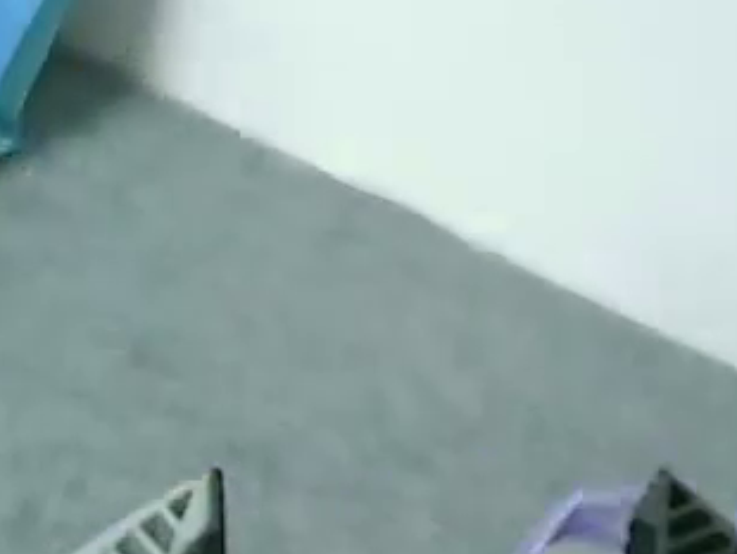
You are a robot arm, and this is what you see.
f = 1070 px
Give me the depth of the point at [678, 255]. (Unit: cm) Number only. 57.6
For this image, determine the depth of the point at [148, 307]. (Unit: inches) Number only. 19.5
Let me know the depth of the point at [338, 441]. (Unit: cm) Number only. 47.1
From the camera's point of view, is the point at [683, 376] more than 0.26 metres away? Yep
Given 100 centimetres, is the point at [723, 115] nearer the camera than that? Yep
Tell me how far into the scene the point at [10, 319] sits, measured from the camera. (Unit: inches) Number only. 18.3
